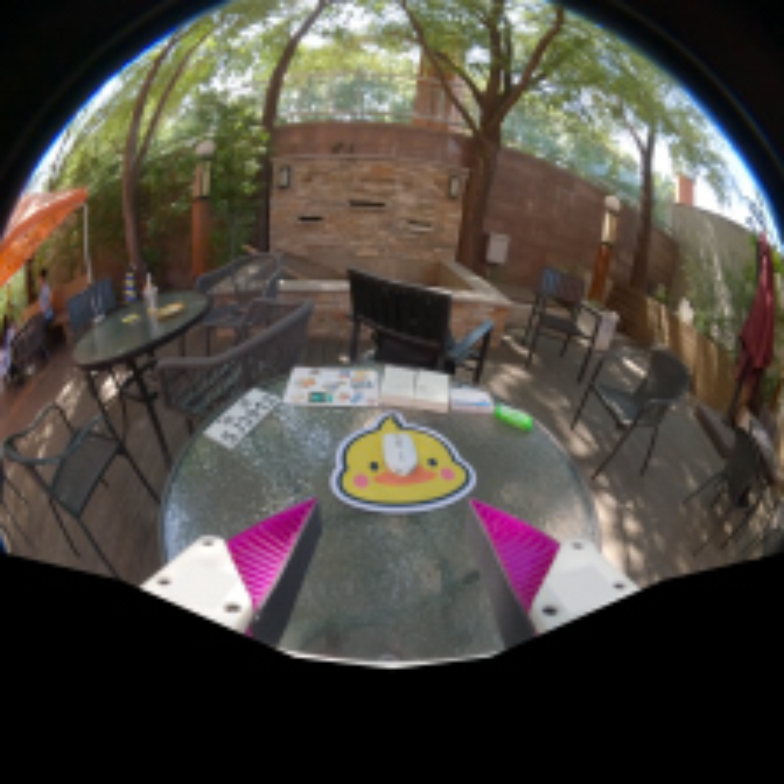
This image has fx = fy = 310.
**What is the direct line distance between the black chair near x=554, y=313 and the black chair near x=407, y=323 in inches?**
124.2

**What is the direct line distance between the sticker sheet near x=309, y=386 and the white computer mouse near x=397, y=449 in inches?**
10.9

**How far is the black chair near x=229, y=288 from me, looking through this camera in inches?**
86.7

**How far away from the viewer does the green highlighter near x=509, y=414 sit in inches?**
25.7

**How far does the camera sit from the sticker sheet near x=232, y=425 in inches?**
21.6

